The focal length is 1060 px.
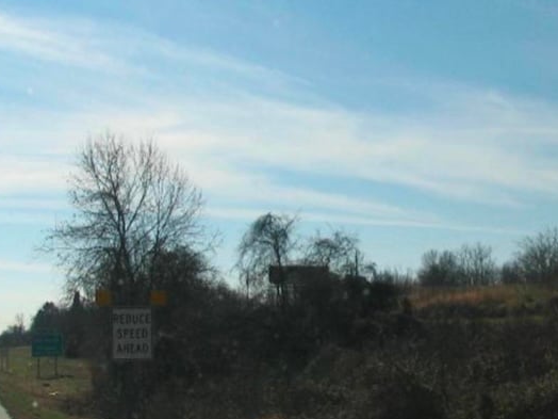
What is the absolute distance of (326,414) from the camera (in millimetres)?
30232

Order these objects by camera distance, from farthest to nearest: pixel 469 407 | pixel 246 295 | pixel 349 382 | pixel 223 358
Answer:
pixel 246 295 > pixel 223 358 > pixel 349 382 > pixel 469 407

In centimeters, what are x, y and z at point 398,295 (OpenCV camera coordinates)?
(593, 428, 5226)

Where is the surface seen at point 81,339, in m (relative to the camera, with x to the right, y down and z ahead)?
(-14.62, 9.63, 78.92)

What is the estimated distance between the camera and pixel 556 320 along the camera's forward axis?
3204 cm

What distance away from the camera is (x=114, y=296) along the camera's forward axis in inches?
2085

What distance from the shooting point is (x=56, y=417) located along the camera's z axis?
39980 mm

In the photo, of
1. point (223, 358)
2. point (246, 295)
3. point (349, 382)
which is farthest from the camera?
point (246, 295)

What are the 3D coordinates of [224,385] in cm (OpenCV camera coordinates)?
(-207, 665, 4013)

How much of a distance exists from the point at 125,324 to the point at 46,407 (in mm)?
22590

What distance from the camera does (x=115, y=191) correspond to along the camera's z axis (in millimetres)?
54803

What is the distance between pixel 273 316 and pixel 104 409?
12.9 m

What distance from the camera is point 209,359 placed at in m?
48.4

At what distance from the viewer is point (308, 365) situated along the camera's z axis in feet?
142

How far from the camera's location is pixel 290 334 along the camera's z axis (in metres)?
50.3

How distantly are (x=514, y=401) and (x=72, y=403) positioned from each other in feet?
92.2

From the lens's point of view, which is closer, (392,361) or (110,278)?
(392,361)

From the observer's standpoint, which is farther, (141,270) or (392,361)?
(141,270)

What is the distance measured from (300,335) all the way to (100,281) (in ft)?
36.6

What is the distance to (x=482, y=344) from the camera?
32207 millimetres

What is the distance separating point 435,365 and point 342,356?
1004 cm

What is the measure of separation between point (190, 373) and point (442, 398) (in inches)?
880

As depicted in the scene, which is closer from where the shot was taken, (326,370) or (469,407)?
(469,407)
